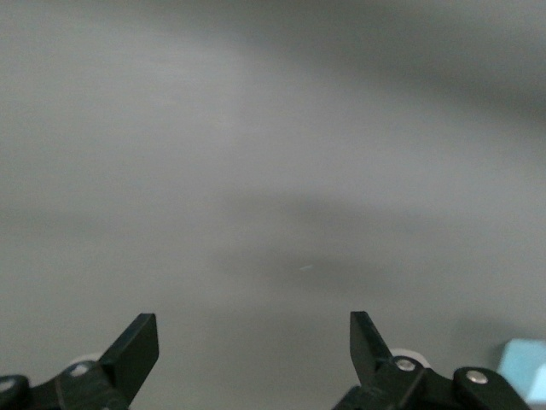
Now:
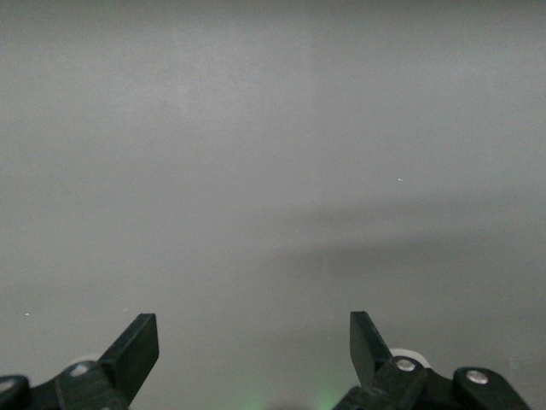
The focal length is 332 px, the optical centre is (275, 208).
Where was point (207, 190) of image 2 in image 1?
[71, 223]
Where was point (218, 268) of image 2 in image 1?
[67, 317]
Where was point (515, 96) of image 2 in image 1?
[452, 209]
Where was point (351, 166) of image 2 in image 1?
[254, 239]
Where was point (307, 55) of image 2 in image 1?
[230, 96]
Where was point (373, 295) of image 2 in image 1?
[247, 386]
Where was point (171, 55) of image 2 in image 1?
[56, 45]
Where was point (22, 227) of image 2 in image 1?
out of view
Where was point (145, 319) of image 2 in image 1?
on the gripper
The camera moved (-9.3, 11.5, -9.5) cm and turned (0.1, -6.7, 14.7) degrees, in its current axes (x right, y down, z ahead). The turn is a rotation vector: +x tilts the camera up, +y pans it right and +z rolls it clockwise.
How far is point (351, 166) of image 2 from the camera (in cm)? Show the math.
Same point in image 1: (254, 239)
Lens distortion: small
Corrected for the turn = (254, 239) rotated by (-0.1, 6.7, -14.7) degrees = (301, 239)
Shift in y = 239 - 166 = 73 px
Pixels from centre = 239 - 208 = 31 px
Depth = (focal length · move down - pixels from centre · move ahead) / shift = (332 · 11.5 - 31 · (-9.5)) / 73 = (3818 - (-294.5)) / 73 = 4112.5 / 73 = 56.3 cm
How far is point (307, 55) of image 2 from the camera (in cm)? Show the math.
Same point in image 1: (230, 96)
Lens distortion: small
Corrected for the turn = (230, 96) rotated by (-0.1, 6.7, -14.7) degrees = (242, 108)
Shift in x = 242 - 307 = -65 px
Pixels from centre = 242 - 275 = -33 px
Depth = (focal length · move right - pixels from centre · move ahead) / shift = (332 · (-9.3) - (-33) · (-9.5)) / (-65) = (-3087.6 - 313.5) / (-65) = -3401.1 / (-65) = 52.3 cm
